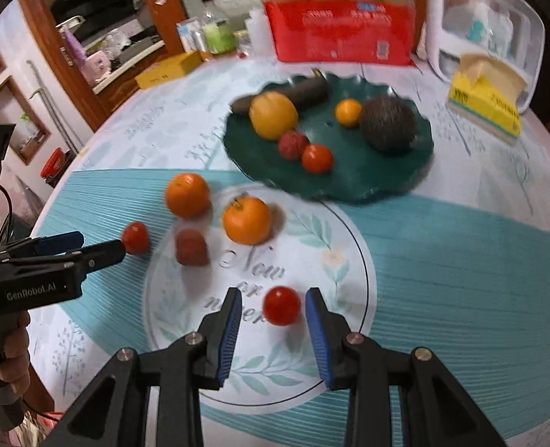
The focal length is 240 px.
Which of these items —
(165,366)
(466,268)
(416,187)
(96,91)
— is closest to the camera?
(165,366)

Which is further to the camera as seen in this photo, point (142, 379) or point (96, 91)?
point (96, 91)

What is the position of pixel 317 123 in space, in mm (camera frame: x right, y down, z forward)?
(50, -118, 256)

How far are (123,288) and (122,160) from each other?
234 mm

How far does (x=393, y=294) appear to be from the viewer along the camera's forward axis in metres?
0.152

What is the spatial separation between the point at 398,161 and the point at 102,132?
2.034ft

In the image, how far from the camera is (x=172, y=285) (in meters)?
0.187

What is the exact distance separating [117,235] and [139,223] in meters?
0.061

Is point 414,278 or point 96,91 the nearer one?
point 414,278

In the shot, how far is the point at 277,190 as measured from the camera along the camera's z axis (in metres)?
0.220

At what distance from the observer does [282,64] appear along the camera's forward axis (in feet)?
1.314

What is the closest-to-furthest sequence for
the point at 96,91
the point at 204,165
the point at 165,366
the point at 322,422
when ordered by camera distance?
1. the point at 165,366
2. the point at 322,422
3. the point at 204,165
4. the point at 96,91

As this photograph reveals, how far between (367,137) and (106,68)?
5.192 ft

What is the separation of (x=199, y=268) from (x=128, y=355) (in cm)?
13.4

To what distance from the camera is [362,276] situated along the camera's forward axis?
6.45 inches

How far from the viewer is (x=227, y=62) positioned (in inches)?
18.52

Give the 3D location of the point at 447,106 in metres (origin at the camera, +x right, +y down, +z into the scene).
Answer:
(0.271, -0.189, 0.259)

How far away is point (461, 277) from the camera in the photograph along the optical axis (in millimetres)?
143

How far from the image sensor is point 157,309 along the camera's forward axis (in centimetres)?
17.7

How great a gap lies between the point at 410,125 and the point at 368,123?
41mm

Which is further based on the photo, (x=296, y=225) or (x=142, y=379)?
(x=296, y=225)

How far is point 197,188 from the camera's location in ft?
0.663

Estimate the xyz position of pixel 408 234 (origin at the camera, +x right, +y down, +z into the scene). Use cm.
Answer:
(11.3, 0.8, 17.4)
